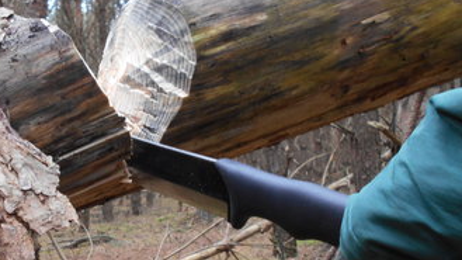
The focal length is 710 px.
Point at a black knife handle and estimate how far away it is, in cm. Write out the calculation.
Pixel: (282, 201)
Edge pixels: (216, 167), (340, 221)
Size in pixels = √((340 - 216)² + (221 - 167)²) = 135 px
True size ≈ 12.0 cm
Distance = focal length × true size / size in pixels = 710 × 12.0 / 135 = 63.1 cm
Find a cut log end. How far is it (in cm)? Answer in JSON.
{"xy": [148, 65], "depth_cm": 78.5}
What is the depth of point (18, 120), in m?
0.69
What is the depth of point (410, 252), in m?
0.51
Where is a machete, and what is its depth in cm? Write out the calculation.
Pixel: (239, 191)
Edge pixels: (129, 160), (340, 219)
Size in pixels = √((340 - 129)² + (219 - 160)²) = 219 px
True size ≈ 20.5 cm
Distance = focal length × true size / size in pixels = 710 × 20.5 / 219 = 66.5 cm
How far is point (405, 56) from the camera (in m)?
0.79
